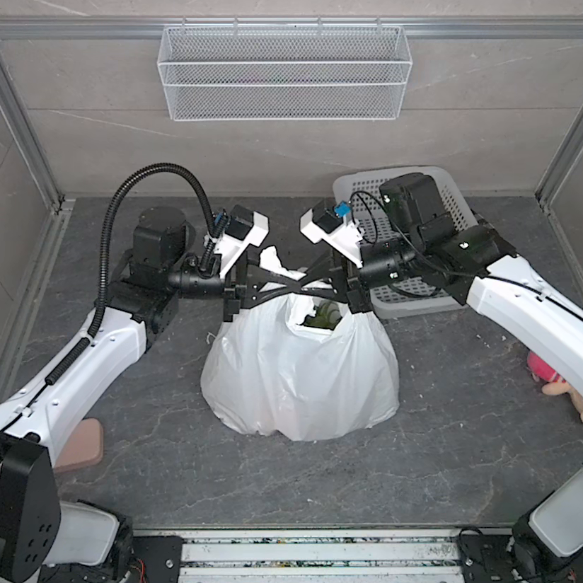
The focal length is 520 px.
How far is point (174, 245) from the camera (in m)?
0.634
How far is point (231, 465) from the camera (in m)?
0.848
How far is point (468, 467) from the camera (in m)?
0.846
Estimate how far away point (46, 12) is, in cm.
92.6
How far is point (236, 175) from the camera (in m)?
1.213
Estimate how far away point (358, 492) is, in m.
0.821
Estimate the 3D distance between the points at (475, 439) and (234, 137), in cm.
75.8
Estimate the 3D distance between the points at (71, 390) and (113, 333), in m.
0.082
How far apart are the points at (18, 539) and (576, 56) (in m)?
1.148
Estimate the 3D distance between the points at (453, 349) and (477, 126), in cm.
48.3
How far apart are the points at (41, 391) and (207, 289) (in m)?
0.241
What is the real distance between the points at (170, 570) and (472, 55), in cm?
102.2
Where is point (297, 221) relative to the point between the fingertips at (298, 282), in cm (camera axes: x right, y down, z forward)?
-0.3, -8.2, -5.5
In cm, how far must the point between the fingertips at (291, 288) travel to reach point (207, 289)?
11.7
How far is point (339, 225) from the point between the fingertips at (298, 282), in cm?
11.7
